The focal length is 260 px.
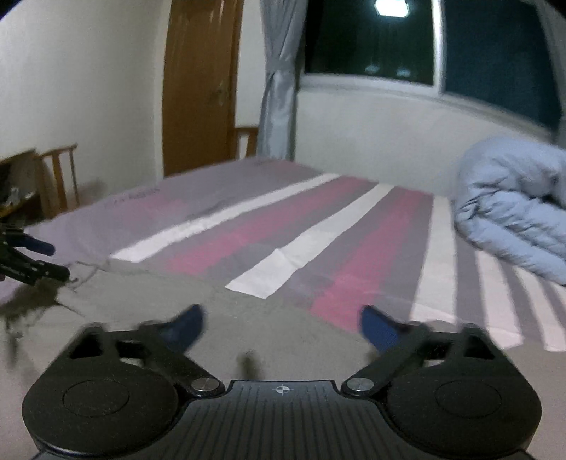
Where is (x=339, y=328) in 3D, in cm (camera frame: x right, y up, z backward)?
(5.3, -8.0, -24.0)

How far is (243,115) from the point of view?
153.9 centimetres

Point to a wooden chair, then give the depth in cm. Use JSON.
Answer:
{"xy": [60, 177], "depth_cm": 131.4}

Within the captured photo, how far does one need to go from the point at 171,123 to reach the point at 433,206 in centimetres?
201.2

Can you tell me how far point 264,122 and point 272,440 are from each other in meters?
1.515

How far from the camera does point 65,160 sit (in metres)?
1.362

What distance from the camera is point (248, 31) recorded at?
128.6 cm

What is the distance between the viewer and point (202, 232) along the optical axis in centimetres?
43.0

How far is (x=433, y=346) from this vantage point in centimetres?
7.5

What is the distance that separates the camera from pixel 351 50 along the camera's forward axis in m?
1.144

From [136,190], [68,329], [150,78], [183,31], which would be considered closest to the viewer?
[68,329]

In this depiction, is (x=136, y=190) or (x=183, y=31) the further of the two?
(x=183, y=31)

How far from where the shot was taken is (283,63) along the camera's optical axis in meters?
1.210

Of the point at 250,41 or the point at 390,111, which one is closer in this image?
the point at 390,111

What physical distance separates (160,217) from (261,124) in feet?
3.649

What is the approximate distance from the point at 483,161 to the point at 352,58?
1181mm

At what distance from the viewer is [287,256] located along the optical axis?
365 mm

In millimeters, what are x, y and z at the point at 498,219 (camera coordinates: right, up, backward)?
(392, 47, -363)
